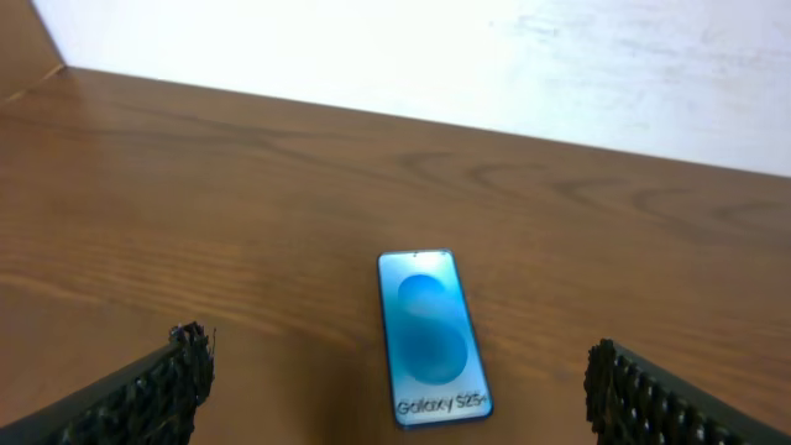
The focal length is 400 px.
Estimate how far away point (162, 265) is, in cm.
36.7
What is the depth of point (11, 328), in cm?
31.4
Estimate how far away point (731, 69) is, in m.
0.47
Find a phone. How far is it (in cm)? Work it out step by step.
Pixel: (438, 377)
Edge pixels: (386, 341), (473, 330)
Size in pixels = √((473 - 386)² + (341 - 330)²) = 88 px
True size ≈ 7.4 cm
Distance from the camera = focal length · true size / size in pixels = 400 · 7.4 / 88 = 33.6 cm
